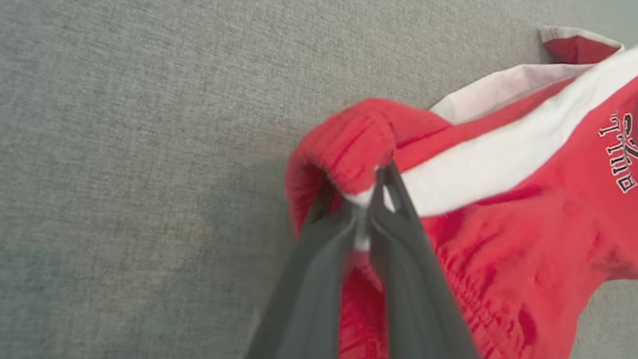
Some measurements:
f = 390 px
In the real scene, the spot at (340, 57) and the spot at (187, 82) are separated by 0.070m, point to point.
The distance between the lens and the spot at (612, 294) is 0.248m.
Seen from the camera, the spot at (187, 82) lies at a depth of 0.142m.
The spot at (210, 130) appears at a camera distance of 0.143m.
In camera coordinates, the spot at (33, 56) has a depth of 0.122m.
